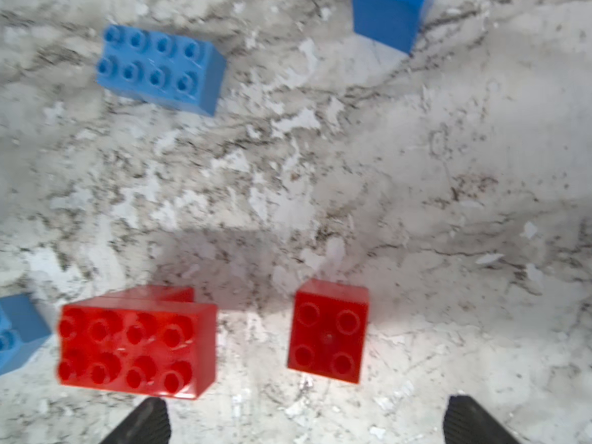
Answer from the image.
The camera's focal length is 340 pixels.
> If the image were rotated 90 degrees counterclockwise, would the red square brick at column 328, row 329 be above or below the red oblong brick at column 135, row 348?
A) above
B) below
A
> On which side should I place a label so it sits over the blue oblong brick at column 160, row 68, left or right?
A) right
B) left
B
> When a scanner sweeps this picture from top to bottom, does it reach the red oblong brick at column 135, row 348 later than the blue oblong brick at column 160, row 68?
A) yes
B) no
A
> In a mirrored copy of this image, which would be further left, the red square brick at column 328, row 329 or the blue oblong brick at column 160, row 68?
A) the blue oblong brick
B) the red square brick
B
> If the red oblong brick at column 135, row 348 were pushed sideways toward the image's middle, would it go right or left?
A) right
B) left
A
